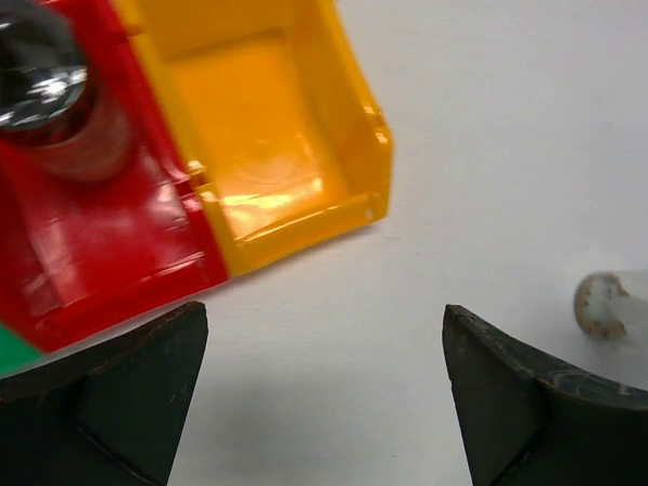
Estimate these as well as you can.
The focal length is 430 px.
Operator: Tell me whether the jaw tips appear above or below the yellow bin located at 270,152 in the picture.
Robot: Below.
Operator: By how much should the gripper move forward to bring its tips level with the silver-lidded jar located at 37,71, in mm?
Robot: Approx. 102 mm.
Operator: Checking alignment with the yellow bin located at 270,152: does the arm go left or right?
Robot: Left.
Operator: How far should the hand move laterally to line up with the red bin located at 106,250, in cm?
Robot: 15.5 cm left.
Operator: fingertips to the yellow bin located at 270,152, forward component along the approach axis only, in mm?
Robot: Approx. 186 mm.
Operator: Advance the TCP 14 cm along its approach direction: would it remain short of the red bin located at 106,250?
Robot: No.
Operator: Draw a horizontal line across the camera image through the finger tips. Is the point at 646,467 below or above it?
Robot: Below.
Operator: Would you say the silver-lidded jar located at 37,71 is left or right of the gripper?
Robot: Left.
